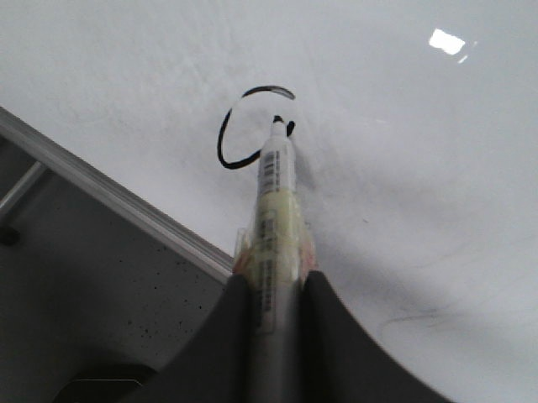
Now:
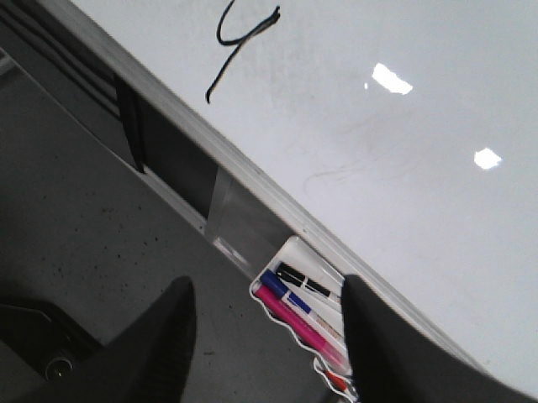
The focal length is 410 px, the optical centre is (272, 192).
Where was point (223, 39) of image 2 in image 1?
[227, 160]
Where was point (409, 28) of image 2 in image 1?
[506, 118]
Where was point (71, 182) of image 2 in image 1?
[141, 240]
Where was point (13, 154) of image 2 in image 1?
[84, 224]
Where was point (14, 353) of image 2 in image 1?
out of view
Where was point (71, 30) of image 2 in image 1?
[58, 172]
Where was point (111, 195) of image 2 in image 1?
hidden
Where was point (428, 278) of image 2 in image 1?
out of view
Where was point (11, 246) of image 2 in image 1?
[99, 315]
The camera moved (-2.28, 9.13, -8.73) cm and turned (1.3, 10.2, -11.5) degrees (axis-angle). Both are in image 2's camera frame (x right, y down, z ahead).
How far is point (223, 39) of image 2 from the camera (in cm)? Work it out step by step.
Match in image 1: (227, 160)
Lens distortion: small
Without the rotation = (227, 160) rotated by (-1.3, -10.2, 11.5) degrees = (158, 152)
Shift in y = 152 - 39 = 113 px
Pixels from centre = 152 - 192 = -40 px
Depth = (focal length × move down - pixels from centre × move ahead) / shift = (410 × 9.13 - (-40) × (-8.73)) / 113 = (3743.3 - 349.2) / 113 = 3394.1 / 113 = 30.0 cm
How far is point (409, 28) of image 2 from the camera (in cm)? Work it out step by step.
Match in image 1: (506, 118)
Lens distortion: small
Without the rotation = (506, 118) rotated by (-1.3, -10.2, 11.5) degrees = (425, 170)
Shift in y = 170 - 28 = 142 px
Pixels from centre = 170 - 192 = -22 px
Depth = (focal length × move down - pixels from centre × move ahead) / shift = (410 × 9.13 - (-22) × (-8.73)) / 142 = (3743.3 - 192.06) / 142 = 3551.24 / 142 = 25.0 cm
